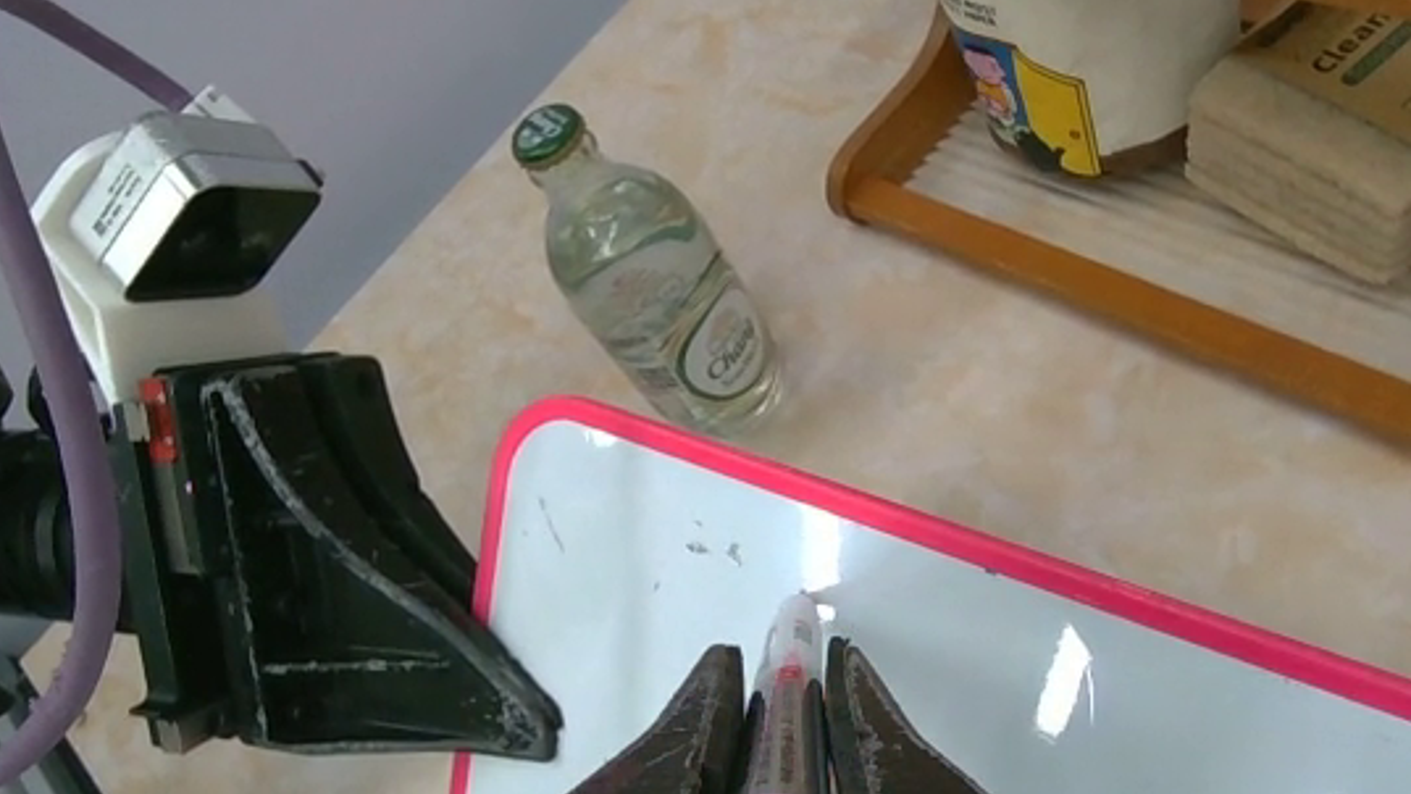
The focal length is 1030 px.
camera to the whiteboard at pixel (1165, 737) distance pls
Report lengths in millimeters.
188 mm
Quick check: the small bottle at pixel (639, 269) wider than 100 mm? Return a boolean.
false
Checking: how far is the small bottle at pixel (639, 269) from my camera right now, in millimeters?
398 mm
